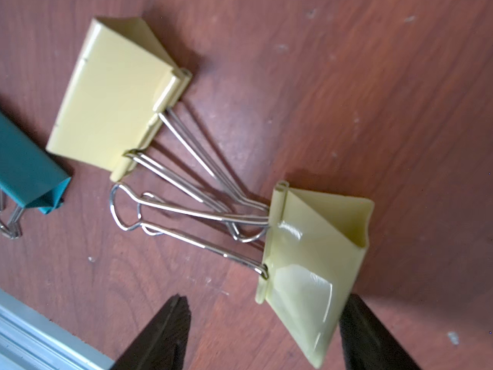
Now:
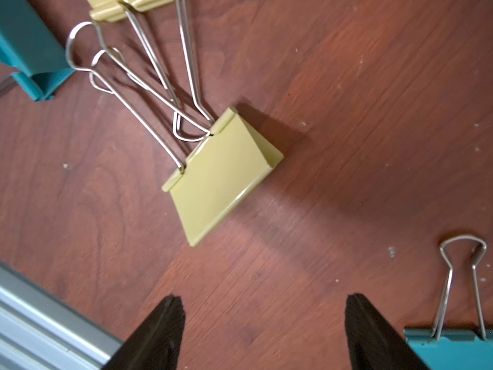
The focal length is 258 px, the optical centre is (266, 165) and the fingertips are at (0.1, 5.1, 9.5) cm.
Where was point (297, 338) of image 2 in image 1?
out of view
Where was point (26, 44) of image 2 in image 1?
[24, 182]
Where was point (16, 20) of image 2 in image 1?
[13, 163]
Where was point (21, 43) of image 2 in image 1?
[19, 183]
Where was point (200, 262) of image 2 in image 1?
[227, 340]
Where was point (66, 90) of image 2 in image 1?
[70, 197]
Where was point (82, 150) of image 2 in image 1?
[98, 244]
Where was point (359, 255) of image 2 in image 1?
[407, 341]
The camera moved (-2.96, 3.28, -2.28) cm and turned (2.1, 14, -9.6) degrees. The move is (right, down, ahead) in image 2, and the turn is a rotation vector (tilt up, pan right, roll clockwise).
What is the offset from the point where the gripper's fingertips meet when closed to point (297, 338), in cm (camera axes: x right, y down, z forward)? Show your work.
Match in image 1: out of view, so can't triangulate
Depth by eye: about 15.6 cm
Right of the camera: about 1.9 cm
Down from the camera: about 9.8 cm
From the fingertips = (right, down, depth) - fingertips = (1.9, 9.8, 15.6) - (0.1, 5.1, 9.5) = (1.8, 4.7, 6.1) cm
Would the fingertips close on that exact spot? no
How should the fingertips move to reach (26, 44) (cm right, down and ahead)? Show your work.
Match in image 1: (24, 182)
Lens distortion: small
Corrected for the turn = (24, 182) rotated by (-2.1, -14, 9.6) degrees = (-134, 138)
Shift in x = -134 - 26 = -160 px
Pixels from centre = -134 - 266 = -400 px
Depth = (focal length * move right - pixels from centre * move ahead) / shift = (258 * (-2.96) - (-400) * (-2.28)) / (-160) = (-763.68 - 912) / (-160) = -1675.68 / (-160) = 10.5 cm
Right of the camera: about -9.8 cm
Down from the camera: about -4.6 cm
From the fingertips = (right, down, depth) - fingertips = (-9.8, -4.6, 10.5) - (0.1, 5.1, 9.5) = (-9.9, -9.7, 1.0) cm
Would the fingertips close on that exact spot? no
